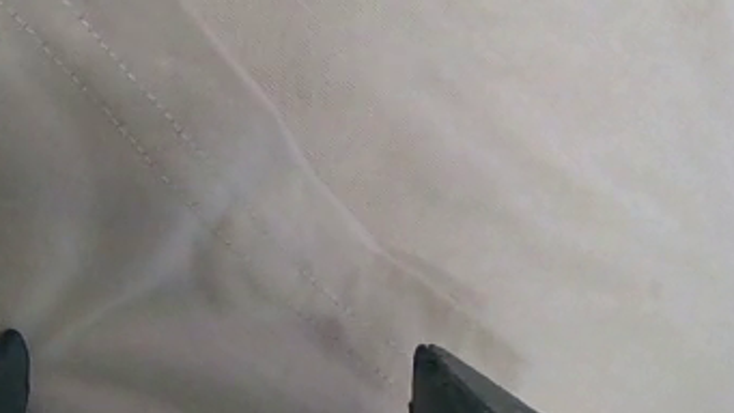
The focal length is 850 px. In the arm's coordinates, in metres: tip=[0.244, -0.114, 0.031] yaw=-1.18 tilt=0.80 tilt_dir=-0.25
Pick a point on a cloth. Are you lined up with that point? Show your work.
Cloth: at (244, 69)
Going straight down, the gripper lands at: (162, 323)
Offset right in the picture ≈ 0.018 m
Offset up in the picture ≈ 0.049 m
Picture right, in the arm's axes = (cos(yaw), sin(yaw)) = (cos(-1.18), sin(-1.18)) = (0.381, -0.925)
Picture up, in the arm's axes = (-sin(yaw), cos(yaw)) = (0.925, 0.381)
Move = offset right × picture right + offset up × picture up = 0.018 × (0.381, -0.925) + 0.049 × (0.925, 0.381) = (0.052, 0.002) m
Target = tip + move = (0.244, -0.114) + (0.052, 0.002) = (0.296, -0.112) m
Length of the move = √(0.052² + 0.002²) = 0.052 m
Lined up (within 0.02 m)? 0.052 ≥ 0.02, so no
